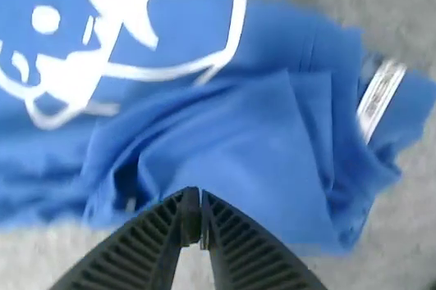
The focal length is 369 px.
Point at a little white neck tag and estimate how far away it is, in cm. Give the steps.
Location: (380, 93)
Edges: (360, 129), (395, 62)
Apparent size = sqrt((395 - 360)^2 + (129 - 62)^2) = 76 px
Real size ≈ 3.5 cm
Distance = focal length * real size / apparent size = 369 * 3.5 / 76 = 17.0 cm
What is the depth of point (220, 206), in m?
0.123
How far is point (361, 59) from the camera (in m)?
0.167
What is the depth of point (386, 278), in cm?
21.0
